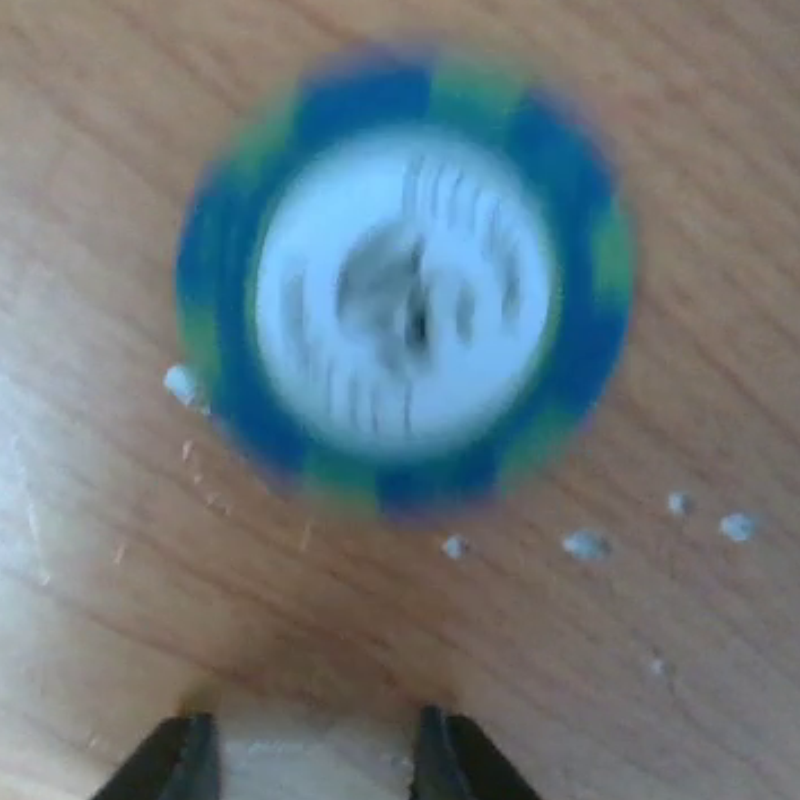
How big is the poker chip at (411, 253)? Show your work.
Real span ≈ 4.2 cm
Endpoints: (343, 505), (466, 54)
Span in the image = √((466 − 343)² + (505 − 54)²) = 467 px
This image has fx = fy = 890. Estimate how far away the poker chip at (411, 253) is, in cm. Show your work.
Depth = focal length × real span / span in the image = 890 × 4.2 / 467 = 8.0 cm
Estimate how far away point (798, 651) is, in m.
0.09
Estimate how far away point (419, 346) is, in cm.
8.2
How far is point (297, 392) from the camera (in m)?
0.08
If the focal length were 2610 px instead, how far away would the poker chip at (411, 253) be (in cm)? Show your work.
Depth = focal length × real span / span in the image = 2610 × 4.2 / 467 = 23.5 cm
